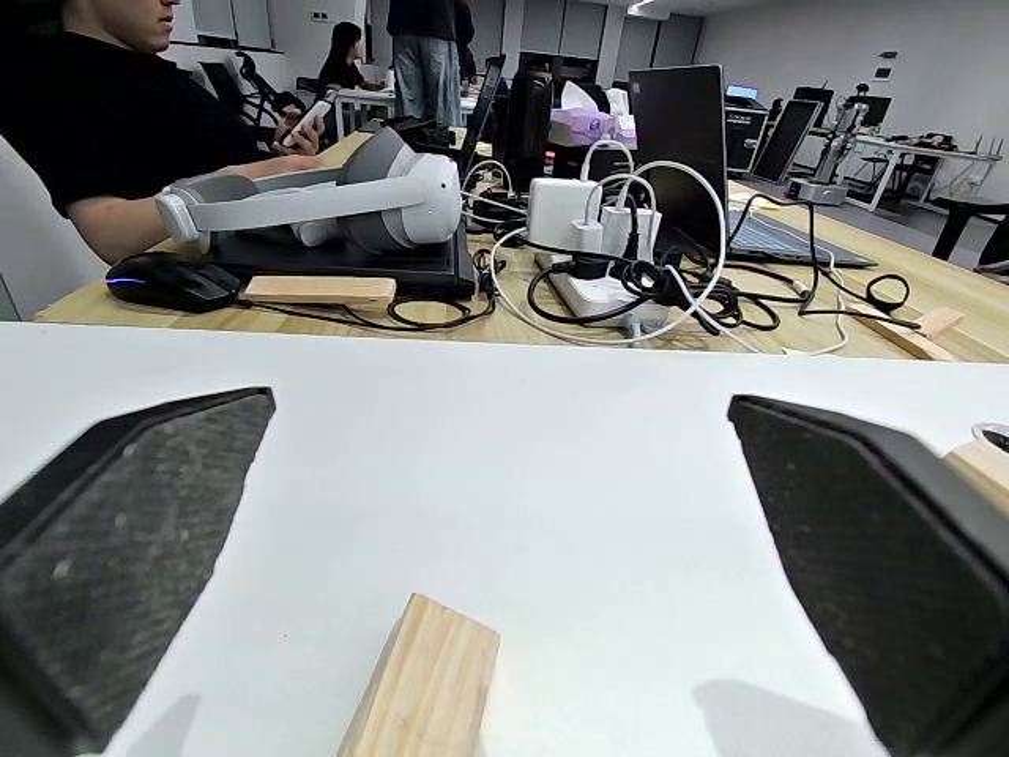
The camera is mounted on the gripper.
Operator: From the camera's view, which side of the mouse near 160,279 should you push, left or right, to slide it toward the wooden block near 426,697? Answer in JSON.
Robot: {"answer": "left"}
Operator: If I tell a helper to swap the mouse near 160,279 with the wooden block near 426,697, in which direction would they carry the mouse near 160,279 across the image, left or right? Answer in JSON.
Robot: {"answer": "right"}
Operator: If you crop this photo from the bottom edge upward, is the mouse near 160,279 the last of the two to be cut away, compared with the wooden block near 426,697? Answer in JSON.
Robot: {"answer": "yes"}
